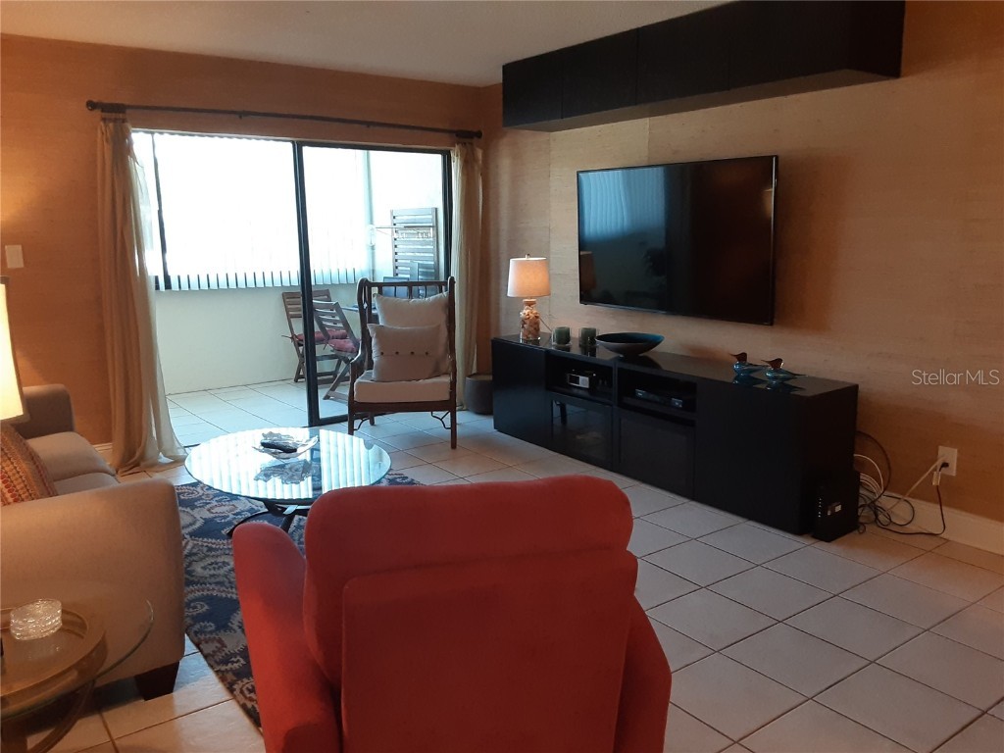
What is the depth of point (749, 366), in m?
3.92
